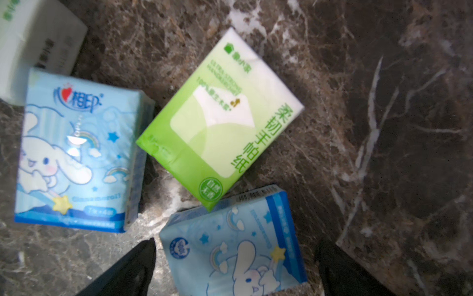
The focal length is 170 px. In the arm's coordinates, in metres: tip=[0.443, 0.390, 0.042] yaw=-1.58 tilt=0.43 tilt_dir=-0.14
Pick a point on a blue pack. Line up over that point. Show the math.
Blue pack: pixel (235, 246)
Where the gripper would land: (235, 246)
Gap right in the picture ≈ 0.000 m
Gap up in the picture ≈ 0.003 m
Picture right, in the arm's axes = (cos(yaw), sin(yaw)) = (cos(-1.58), sin(-1.58)) = (-0.009, -1.000)
Picture up, in the arm's axes = (-sin(yaw), cos(yaw)) = (1.000, -0.009)
Move = gap right × picture right + gap up × picture up = 0.000 × (-0.009, -1.000) + 0.003 × (1.000, -0.009) = (0.003, 0.000) m
Goal = tip + move = (0.443, 0.390) + (0.003, 0.000) = (0.446, 0.390) m
Length of the move = √(0.003² + 0.000²) = 0.003 m
Lined up before the move (within 0.02 m)? 0.003 < 0.02, so yes
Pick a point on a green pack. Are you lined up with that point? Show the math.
Green pack: pixel (220, 120)
Where the gripper would land: (235, 246)
Gap right in the picture ≈ -0.008 m
Gap up in the picture ≈ 0.066 m
Picture right, in the arm's axes = (cos(yaw), sin(yaw)) = (cos(-1.58), sin(-1.58)) = (-0.009, -1.000)
Picture up, in the arm's axes = (-sin(yaw), cos(yaw)) = (1.000, -0.009)
Move = gap right × picture right + gap up × picture up = -0.008 × (-0.009, -1.000) + 0.066 × (1.000, -0.009) = (0.066, 0.007) m
Goal = tip + move = (0.443, 0.390) + (0.066, 0.007) = (0.509, 0.397) m
Length of the move = √(0.066² + 0.007²) = 0.066 m
Lined up (within 0.02 m)? 0.066 ≥ 0.02, so no
